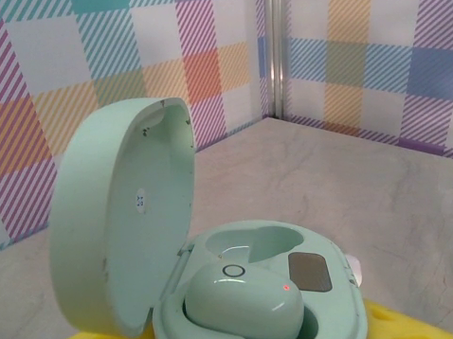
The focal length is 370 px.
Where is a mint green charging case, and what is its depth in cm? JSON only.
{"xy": [124, 261], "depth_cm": 6.6}
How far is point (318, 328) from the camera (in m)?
0.06
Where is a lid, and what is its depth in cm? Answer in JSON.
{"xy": [122, 194], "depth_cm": 6.9}
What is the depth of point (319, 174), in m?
0.60
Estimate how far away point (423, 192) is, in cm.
54.2
